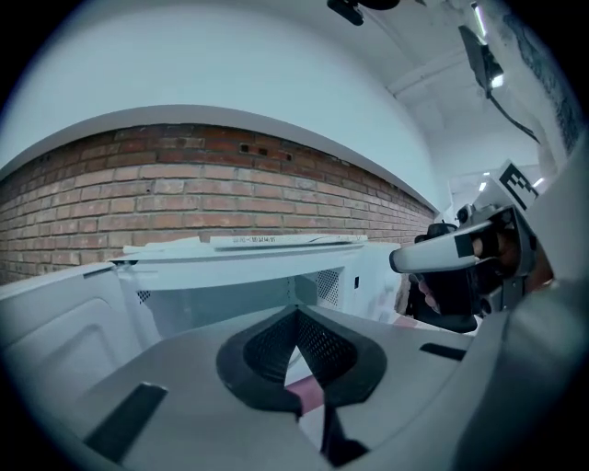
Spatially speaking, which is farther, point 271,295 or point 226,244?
point 271,295

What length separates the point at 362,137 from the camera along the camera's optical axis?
0.629m

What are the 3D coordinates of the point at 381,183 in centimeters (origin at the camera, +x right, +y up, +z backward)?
(67.4, 41.2, -94.4)

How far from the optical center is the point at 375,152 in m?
0.687

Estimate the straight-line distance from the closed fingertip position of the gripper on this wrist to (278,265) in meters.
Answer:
0.061

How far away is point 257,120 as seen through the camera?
39.5 centimetres

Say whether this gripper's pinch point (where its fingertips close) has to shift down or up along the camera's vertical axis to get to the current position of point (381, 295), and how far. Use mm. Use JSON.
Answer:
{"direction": "down", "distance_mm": 56}

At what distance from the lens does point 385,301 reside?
22.3 cm

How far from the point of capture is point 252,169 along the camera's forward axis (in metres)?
0.503

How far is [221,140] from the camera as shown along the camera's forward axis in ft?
1.441

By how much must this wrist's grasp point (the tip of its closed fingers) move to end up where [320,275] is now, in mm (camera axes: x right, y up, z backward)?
(46, -29, -171)

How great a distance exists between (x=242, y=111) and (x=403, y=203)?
1503 mm

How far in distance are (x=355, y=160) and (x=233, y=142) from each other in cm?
61.8

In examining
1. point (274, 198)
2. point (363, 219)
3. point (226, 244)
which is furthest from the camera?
point (363, 219)

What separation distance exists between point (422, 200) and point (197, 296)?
2.172 m

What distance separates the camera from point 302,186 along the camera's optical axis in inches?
23.96

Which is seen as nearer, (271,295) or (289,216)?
(271,295)

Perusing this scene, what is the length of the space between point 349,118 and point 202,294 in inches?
39.27

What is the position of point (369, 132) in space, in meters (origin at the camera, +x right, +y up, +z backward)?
(0.454, 0.631, -0.672)

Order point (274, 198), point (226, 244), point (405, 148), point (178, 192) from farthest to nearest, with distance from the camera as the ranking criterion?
point (405, 148)
point (274, 198)
point (178, 192)
point (226, 244)

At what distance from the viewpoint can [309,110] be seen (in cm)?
46.4

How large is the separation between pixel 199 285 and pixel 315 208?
1.915 feet

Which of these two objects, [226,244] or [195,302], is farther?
[195,302]

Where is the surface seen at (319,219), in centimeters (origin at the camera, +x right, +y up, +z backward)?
(11.9, 8.1, -65.3)

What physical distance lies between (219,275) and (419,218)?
7.147 feet

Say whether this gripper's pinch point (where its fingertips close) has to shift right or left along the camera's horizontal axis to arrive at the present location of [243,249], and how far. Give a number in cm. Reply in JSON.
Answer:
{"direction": "left", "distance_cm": 6.9}

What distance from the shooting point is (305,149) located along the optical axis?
614 mm
